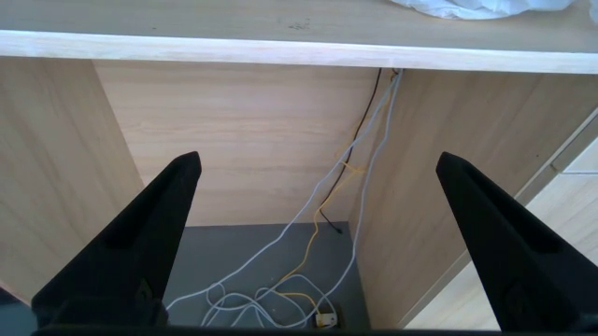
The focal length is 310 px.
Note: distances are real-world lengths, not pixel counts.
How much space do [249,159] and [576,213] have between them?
843 millimetres

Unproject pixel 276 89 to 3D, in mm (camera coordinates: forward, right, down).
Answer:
(862, -58, -242)

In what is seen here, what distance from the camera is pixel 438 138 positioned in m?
0.65

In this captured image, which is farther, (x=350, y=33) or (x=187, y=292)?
(x=187, y=292)

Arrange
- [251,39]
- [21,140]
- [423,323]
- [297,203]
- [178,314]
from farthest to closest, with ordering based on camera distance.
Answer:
[297,203] > [178,314] > [423,323] > [21,140] > [251,39]

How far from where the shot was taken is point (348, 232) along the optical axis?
131.3 cm

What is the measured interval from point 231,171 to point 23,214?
60.4 cm

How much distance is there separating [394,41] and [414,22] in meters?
0.06

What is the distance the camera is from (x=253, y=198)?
1.20 m

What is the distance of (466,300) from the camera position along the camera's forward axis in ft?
2.31

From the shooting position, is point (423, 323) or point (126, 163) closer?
point (423, 323)

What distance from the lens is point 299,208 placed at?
127.8 cm

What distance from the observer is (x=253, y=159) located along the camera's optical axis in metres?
1.05

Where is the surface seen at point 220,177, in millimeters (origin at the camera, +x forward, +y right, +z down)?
(1107, -274, 11)

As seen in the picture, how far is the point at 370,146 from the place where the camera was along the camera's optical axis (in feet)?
3.38

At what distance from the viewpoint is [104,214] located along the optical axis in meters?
0.83

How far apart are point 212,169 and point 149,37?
872 millimetres

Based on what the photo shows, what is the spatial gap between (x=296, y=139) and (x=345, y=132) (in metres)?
0.16

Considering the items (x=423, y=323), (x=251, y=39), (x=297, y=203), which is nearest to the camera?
(x=251, y=39)

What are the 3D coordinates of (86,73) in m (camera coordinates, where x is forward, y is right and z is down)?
(0.730, -0.507, -0.246)

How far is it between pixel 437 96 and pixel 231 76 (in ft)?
1.71

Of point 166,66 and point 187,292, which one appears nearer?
point 166,66

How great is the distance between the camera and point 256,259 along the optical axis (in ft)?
3.97
